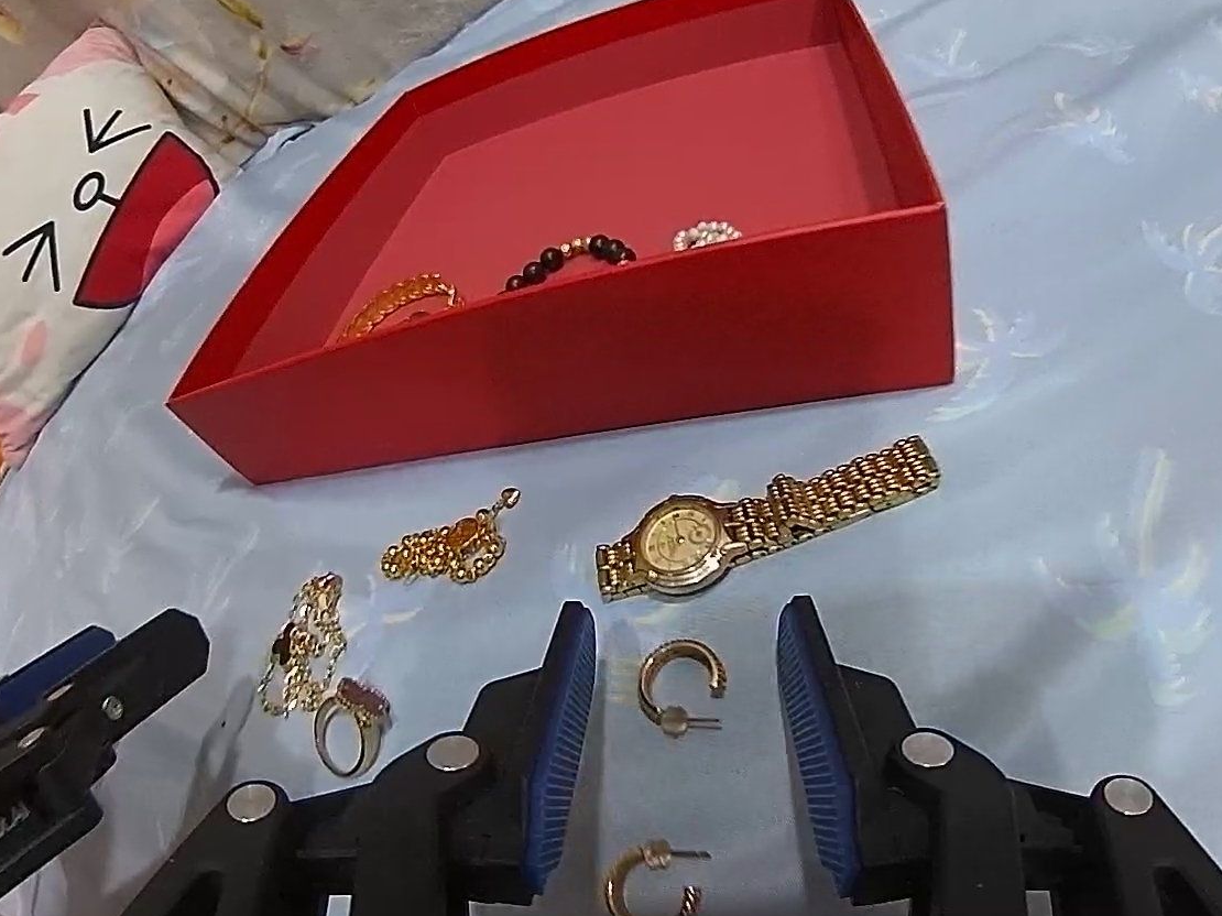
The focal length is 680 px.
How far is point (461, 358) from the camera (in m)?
0.156
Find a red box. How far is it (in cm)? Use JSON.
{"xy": [744, 99], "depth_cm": 27.5}
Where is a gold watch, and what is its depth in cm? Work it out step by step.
Location: (689, 542)
Edge pixels: (597, 581), (923, 441)
Span in pixels = √((923 − 597)² + (581 − 441)²) = 355 px
True span ≈ 7.7 cm
Distance from the camera = focal length × true span / span in pixels = 680 × 7.7 / 355 = 14.7 cm
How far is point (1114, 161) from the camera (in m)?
0.183
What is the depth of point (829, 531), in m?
0.139
